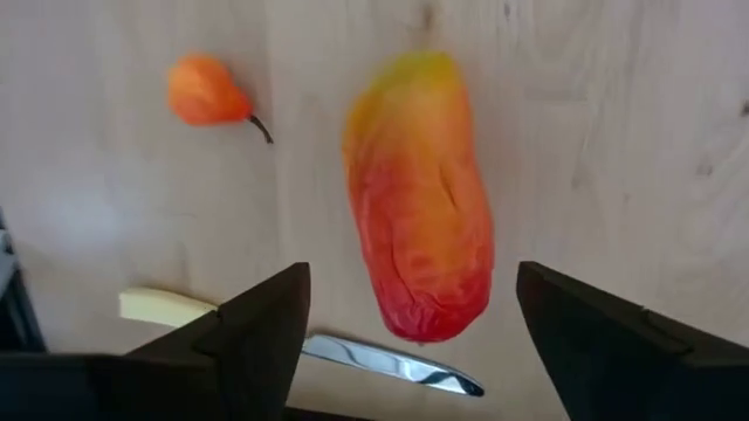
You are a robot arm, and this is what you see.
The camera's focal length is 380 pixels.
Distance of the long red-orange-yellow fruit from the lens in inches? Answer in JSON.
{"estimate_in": 5.2}
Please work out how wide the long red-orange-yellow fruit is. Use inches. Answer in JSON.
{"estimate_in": 2.0}
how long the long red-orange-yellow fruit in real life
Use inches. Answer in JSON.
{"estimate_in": 4.4}
